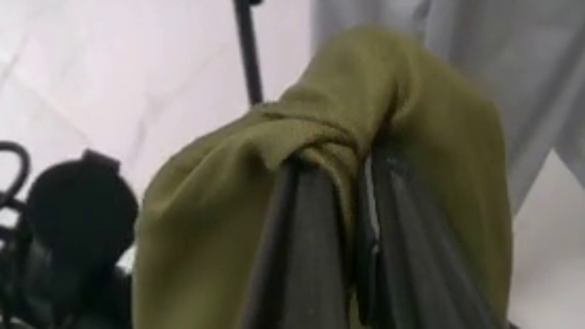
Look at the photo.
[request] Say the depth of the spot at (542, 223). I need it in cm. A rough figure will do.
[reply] It's roughly 118 cm from the lens.
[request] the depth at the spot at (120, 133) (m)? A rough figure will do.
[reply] Somewhere near 1.42 m.
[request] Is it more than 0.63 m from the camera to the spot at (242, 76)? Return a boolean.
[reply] true
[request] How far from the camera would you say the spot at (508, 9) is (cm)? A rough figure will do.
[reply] It's about 57 cm away.
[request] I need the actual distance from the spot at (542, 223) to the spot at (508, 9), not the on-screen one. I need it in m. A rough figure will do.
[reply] ~0.69 m
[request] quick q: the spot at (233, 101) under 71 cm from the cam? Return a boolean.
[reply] false
